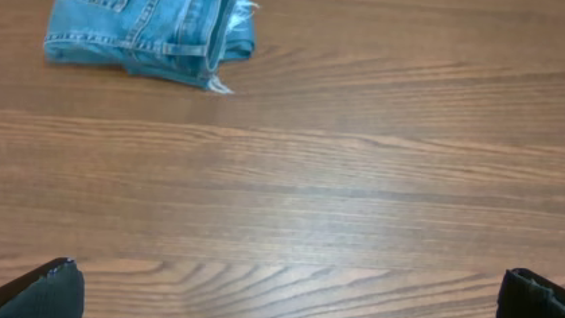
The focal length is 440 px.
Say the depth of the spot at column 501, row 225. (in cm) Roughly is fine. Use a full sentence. The camera is separated from the spot at column 501, row 225 by 53 centimeters.
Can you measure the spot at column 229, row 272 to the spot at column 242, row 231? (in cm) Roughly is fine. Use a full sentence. Between the spot at column 229, row 272 and the spot at column 242, row 231, the distance is 5 centimeters.
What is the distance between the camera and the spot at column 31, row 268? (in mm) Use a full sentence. The distance between the lens and the spot at column 31, row 268 is 472 millimeters.
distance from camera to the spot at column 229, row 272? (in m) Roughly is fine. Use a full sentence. Relative to the camera, the spot at column 229, row 272 sits at a depth of 0.49 meters.
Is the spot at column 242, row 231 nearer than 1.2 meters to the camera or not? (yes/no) yes
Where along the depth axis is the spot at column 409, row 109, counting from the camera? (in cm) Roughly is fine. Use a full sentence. Looking through the camera, the spot at column 409, row 109 is about 57 centimeters away.
